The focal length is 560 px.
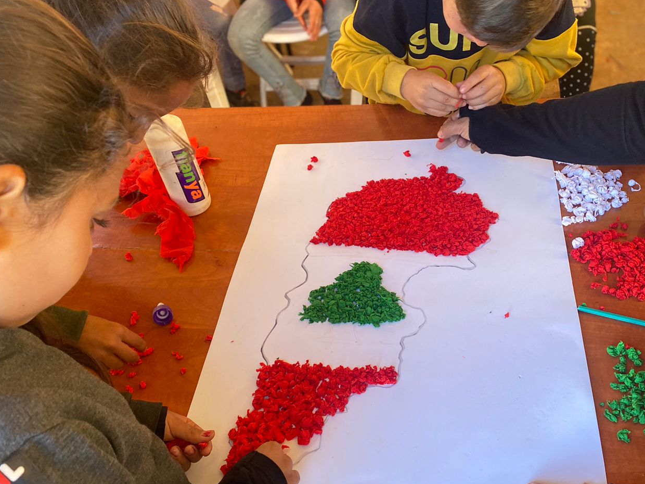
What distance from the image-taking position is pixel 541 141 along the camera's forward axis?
93 cm

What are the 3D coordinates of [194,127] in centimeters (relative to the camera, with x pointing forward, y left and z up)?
(120, 26, 24)

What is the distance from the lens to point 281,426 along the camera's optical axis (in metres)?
0.70

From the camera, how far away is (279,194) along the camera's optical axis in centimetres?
102

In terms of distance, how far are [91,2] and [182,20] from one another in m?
0.11

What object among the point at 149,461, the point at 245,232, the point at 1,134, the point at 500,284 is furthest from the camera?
the point at 245,232

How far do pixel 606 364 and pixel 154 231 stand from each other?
29.3 inches

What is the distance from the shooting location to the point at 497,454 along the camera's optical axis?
2.09 feet

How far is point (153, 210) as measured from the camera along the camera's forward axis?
102 cm

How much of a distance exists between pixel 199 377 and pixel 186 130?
0.59m

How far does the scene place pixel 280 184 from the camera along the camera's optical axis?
1040mm

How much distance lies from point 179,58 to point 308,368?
452mm

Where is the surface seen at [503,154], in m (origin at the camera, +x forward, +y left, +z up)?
(0.99, -0.32, 0.15)

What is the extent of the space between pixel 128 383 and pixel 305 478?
0.29m

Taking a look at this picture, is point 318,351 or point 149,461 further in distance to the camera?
point 318,351

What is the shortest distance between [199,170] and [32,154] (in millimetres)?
542

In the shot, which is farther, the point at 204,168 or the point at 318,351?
the point at 204,168

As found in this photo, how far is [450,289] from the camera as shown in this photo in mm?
815

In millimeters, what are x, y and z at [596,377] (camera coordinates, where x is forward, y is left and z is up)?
(679, -343, -169)

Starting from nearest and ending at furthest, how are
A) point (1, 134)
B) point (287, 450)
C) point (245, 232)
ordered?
point (1, 134)
point (287, 450)
point (245, 232)

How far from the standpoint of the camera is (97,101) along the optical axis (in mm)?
496

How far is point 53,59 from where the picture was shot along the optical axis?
0.46m

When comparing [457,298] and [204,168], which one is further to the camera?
[204,168]
